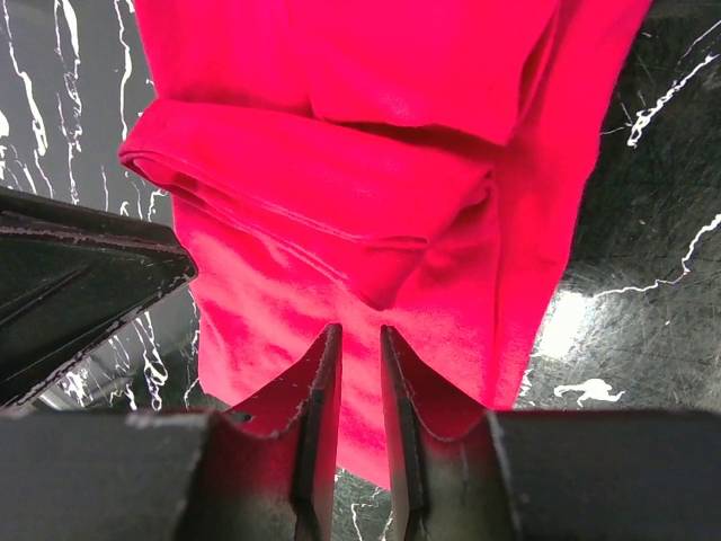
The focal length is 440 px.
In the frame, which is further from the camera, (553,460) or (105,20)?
(105,20)

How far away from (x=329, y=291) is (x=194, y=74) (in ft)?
0.35

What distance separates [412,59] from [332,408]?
0.10 m

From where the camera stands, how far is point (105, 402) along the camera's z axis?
0.42 meters

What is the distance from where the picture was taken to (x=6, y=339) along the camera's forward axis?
0.13m

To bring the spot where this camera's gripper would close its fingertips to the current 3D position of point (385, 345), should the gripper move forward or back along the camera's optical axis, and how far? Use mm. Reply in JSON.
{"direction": "back", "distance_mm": 28}

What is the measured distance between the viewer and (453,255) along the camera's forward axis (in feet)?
0.49

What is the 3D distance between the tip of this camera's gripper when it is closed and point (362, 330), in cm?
4.0

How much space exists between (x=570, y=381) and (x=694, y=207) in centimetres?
7.5

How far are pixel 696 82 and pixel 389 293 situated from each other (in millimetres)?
100

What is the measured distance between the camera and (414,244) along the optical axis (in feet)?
0.40

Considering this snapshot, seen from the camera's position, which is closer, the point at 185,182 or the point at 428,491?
the point at 428,491

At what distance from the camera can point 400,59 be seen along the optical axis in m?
0.14

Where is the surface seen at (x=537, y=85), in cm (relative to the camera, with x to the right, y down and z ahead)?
(4.7, -5.2, 12.0)

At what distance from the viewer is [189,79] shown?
0.600 ft

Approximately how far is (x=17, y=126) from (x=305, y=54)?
0.26m

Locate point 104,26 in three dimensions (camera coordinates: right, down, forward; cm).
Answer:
(-13.1, -12.5, 21.9)

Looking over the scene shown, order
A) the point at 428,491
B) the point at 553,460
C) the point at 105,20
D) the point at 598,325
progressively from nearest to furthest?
the point at 553,460
the point at 428,491
the point at 598,325
the point at 105,20

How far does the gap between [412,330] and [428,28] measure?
4.20 inches

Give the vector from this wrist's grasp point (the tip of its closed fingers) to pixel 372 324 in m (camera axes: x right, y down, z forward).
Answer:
(0.005, 0.001, 0.036)

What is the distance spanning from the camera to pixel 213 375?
25.2 centimetres

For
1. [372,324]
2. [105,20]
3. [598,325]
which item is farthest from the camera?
[105,20]

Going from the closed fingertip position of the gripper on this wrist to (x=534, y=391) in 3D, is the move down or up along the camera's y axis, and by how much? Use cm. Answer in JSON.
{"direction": "down", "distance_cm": 2.8}

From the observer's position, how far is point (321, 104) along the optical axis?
0.506ft

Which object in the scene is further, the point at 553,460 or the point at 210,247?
the point at 210,247

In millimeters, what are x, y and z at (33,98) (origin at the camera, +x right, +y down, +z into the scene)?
(-209, -111, 275)

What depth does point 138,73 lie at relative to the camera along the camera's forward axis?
22.0 cm
